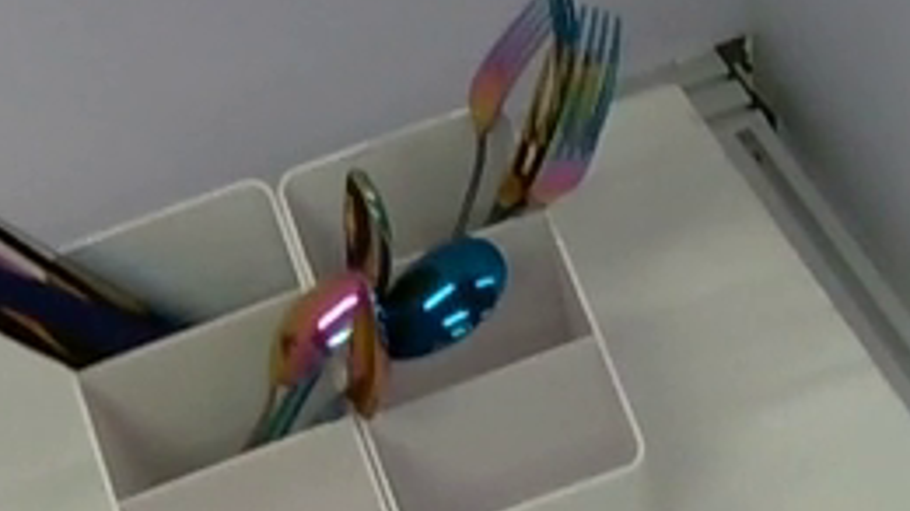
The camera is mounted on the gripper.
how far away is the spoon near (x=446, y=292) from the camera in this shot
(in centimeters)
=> Roughly 48 cm.
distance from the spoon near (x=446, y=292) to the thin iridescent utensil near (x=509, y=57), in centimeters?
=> About 10 cm apart.
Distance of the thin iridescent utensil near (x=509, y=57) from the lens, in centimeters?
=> Maybe 52 cm.
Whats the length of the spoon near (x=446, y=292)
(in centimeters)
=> I'd guess 5 cm.
